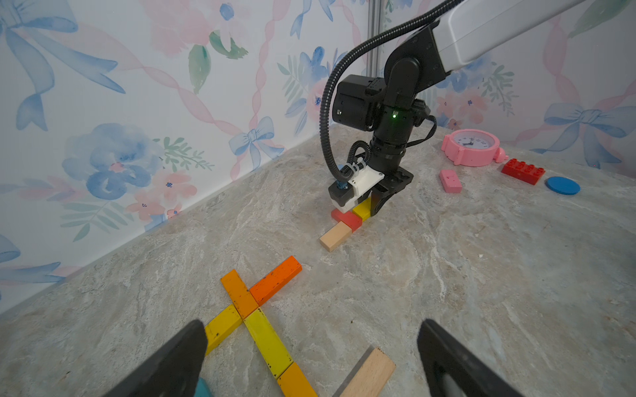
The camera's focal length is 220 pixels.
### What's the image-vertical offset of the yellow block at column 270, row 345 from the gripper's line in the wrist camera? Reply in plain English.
The up/down offset of the yellow block at column 270, row 345 from the tool axis, in the end effector's frame, is 8.3 inches down.

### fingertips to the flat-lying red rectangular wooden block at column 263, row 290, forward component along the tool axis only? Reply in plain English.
Ignoring sideways offset, the flat-lying red rectangular wooden block at column 263, row 290 is ahead of the fingertips along the approach axis by 7.8 inches.

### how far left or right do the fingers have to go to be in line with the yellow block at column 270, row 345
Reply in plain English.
In the left-right direction, the yellow block at column 270, row 345 is displaced from the claw by 2.3 inches left.

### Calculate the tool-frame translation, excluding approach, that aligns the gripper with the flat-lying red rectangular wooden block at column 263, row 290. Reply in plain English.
The alignment correction needed for the flat-lying red rectangular wooden block at column 263, row 290 in the tool frame is 3.2 inches left and 7.6 inches down.

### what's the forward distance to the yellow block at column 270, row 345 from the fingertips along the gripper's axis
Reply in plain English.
For the fingertips to be even with the yellow block at column 270, row 345, the arm must advance 4.9 inches.

